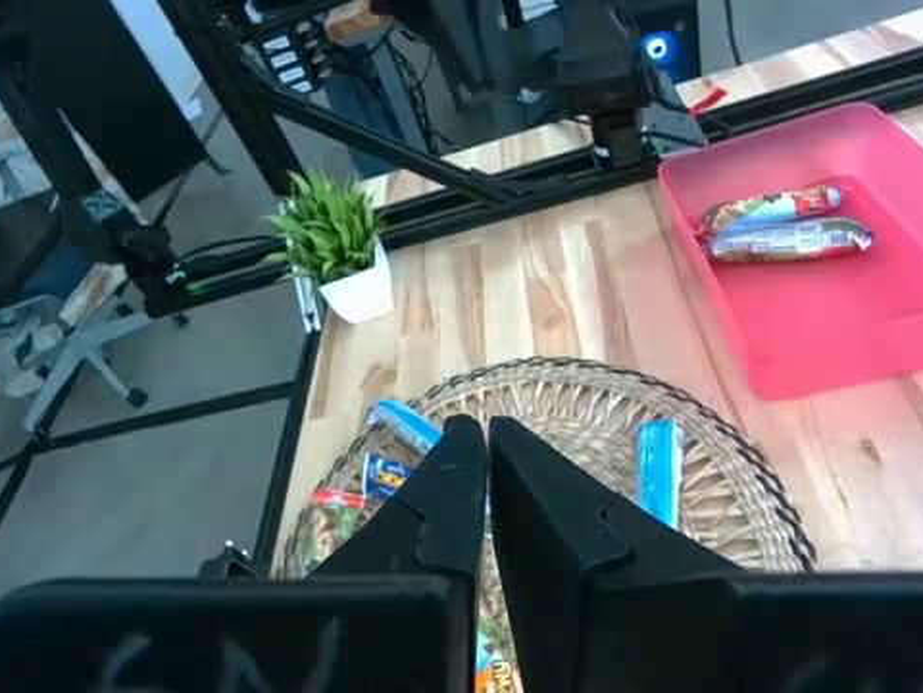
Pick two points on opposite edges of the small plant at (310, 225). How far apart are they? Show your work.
Physical span ~ 10.6 cm
Opposite edges: (270, 215), (374, 243)
Span in pixels = sqrt((374 - 270)**2 + (243 - 215)**2) = 108 px
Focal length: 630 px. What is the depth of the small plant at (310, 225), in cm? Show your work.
Depth = focal length * physical span / span in pixels = 630 * 10.6 / 108 = 61.8 cm
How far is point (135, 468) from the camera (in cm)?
188.2
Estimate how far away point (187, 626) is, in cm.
3.4
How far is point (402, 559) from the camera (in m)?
0.06
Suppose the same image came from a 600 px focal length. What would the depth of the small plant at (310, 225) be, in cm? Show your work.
Depth = focal length * physical span / span in pixels = 600 * 10.6 / 108 = 58.9 cm
